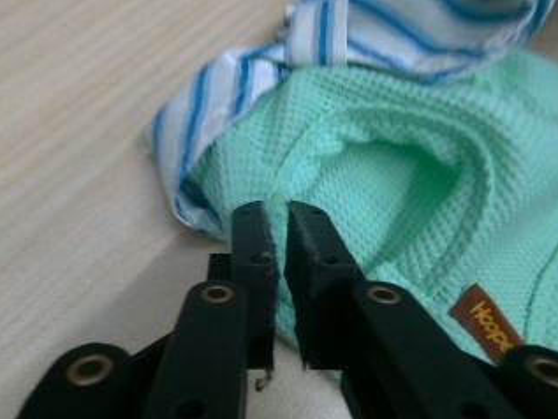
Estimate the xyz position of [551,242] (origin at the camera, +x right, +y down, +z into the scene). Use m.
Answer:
(0.084, 0.010, 0.127)

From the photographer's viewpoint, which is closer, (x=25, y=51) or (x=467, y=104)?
(x=467, y=104)

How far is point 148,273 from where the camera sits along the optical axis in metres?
0.117

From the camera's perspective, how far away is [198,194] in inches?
4.18

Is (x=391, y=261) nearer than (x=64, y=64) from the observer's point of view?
Yes

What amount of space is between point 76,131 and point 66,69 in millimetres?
28

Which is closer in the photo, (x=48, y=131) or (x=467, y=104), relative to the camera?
(x=467, y=104)

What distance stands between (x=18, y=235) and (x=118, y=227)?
1.21 inches

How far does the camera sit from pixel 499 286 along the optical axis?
0.369 ft

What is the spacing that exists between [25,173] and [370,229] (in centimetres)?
11.2

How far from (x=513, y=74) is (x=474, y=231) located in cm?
10.6

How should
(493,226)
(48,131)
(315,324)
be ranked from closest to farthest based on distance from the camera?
(315,324) → (493,226) → (48,131)

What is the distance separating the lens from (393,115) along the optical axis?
0.114 m

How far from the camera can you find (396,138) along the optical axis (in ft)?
0.384

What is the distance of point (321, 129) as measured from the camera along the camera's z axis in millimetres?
114

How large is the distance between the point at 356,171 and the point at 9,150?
11.5 centimetres

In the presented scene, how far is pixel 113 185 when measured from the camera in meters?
0.125

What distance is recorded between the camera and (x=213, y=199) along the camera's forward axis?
99mm

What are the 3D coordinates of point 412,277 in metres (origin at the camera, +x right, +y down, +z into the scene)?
(0.035, 0.018, 0.104)

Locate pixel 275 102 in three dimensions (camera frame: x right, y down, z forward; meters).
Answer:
(-0.001, -0.031, 0.113)

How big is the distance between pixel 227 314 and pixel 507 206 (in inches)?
3.22

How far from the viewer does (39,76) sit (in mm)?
133

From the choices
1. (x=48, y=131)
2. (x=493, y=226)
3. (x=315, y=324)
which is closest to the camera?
(x=315, y=324)
